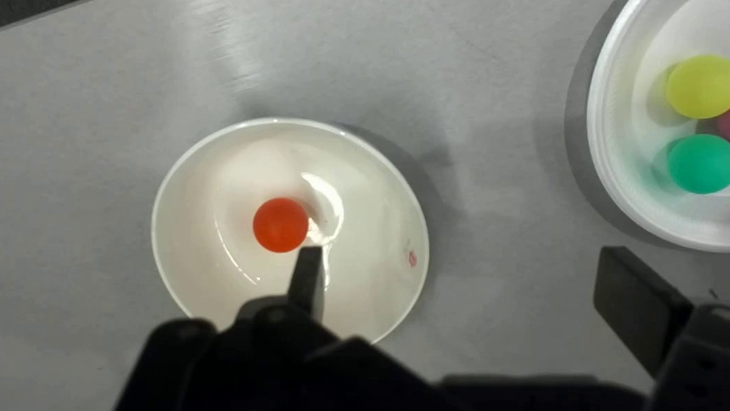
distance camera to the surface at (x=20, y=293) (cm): 43.8
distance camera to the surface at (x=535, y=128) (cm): 35.8
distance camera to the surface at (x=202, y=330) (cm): 10.9
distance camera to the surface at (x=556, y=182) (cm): 37.3
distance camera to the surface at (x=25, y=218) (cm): 40.7
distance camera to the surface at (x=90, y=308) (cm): 44.1
